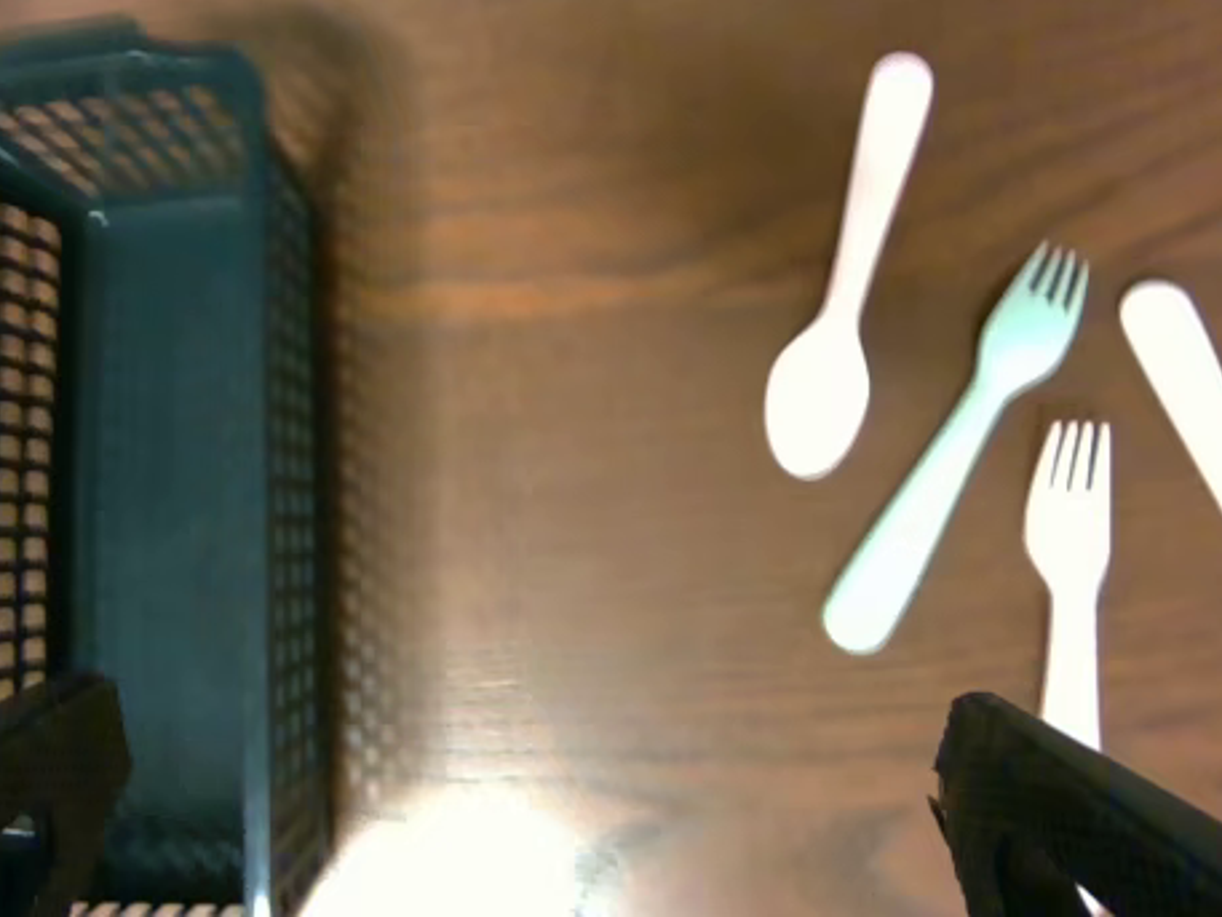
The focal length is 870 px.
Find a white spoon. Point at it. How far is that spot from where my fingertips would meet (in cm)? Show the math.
Where the fingertips would meet: pixel (522, 750), depth ≈ 9.5 cm
White spoon: pixel (819, 380), depth ≈ 30.5 cm
Forward = object depth - fingertip depth = 30.5 - 9.5 = 21.0 cm
Right of the fingertips ≈ 10.4 cm
Down from the fingertips ≈ -5.3 cm
Total distance = sqrt(forward^2 + right^2 + down^2) = sqrt(21.0^2 + 10.4^2 + (-5.3)^2) = 24.0 cm
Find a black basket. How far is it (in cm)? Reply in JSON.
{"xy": [94, 541], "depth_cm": 33.8}
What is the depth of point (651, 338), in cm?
32.0
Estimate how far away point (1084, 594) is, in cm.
29.0
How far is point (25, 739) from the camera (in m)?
0.08
